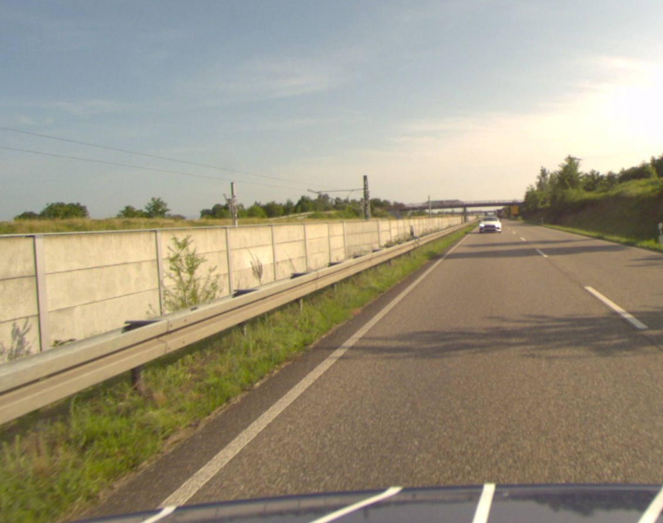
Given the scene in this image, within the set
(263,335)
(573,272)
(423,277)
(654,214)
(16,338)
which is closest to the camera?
(263,335)

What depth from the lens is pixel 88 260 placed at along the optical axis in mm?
18319

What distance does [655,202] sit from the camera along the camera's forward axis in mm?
31972

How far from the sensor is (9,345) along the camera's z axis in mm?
15911

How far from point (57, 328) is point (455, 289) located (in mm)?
11110

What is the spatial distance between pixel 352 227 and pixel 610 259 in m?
30.0

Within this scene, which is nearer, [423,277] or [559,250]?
[423,277]

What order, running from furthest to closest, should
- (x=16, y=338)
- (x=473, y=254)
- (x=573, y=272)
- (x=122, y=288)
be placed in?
1. (x=473, y=254)
2. (x=122, y=288)
3. (x=16, y=338)
4. (x=573, y=272)

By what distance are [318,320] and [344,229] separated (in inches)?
1380

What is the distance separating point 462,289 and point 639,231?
22426 millimetres

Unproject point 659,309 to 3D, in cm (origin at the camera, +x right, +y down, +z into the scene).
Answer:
(529, 85, 765)

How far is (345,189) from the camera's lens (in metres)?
52.0

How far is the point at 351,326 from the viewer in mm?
8642

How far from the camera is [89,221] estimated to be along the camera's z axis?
55595 millimetres

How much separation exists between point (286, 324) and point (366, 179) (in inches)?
1767

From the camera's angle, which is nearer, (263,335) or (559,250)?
(263,335)

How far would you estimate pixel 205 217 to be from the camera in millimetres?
76157

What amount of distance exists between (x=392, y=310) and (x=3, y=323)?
408 inches

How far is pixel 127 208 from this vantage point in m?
92.2

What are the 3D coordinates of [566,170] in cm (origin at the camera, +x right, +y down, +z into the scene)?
(3351, -1281, 6992)

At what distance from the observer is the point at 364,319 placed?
9153mm

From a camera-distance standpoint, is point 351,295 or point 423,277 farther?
point 423,277

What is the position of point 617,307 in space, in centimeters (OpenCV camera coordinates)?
(476, 83, 808)
